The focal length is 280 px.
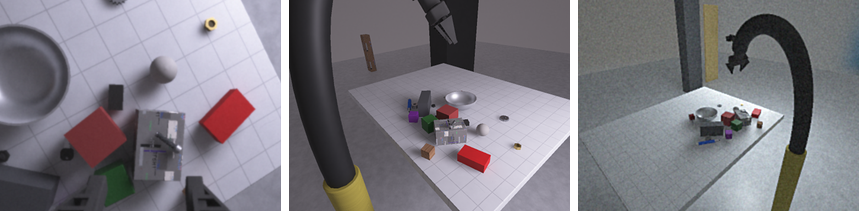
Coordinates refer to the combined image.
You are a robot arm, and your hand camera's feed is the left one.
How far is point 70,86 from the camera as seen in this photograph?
43.5 centimetres

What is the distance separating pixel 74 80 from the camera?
1.429 ft

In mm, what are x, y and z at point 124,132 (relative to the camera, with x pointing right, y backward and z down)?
(-24, -444, 43)

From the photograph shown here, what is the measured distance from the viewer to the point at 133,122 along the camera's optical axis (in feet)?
1.46

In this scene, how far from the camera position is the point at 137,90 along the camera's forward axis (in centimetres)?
44.4

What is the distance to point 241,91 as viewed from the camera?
45.9cm

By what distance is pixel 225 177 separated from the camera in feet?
1.51

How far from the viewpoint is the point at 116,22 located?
439 mm

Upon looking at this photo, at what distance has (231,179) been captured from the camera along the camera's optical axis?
18.13 inches

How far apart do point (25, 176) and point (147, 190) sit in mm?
179

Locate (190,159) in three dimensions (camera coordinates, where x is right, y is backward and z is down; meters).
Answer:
(0.083, -0.454, 0.089)
